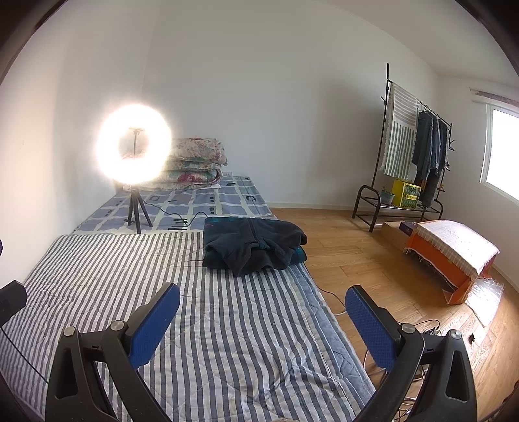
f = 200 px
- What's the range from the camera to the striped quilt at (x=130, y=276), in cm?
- ~47.7 cm
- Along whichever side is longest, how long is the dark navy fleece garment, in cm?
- ~30.6 cm
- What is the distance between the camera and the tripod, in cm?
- ~60.3 cm
